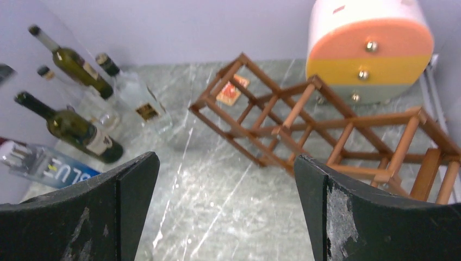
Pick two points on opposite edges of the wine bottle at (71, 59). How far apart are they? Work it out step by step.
Real span ~ 7.0 cm
Endpoints: (62, 70), (77, 53)
Span in pixels = sqrt((77 - 62)**2 + (70 - 53)**2) = 23 px
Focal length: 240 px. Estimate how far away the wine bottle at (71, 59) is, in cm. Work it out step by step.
Depth = focal length * real span / span in pixels = 240 * 7.0 / 23 = 73.0 cm
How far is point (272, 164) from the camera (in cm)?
55.1
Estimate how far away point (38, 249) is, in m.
0.06
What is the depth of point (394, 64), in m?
0.46
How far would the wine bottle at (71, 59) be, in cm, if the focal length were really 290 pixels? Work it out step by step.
Depth = focal length * real span / span in pixels = 290 * 7.0 / 23 = 88.3 cm
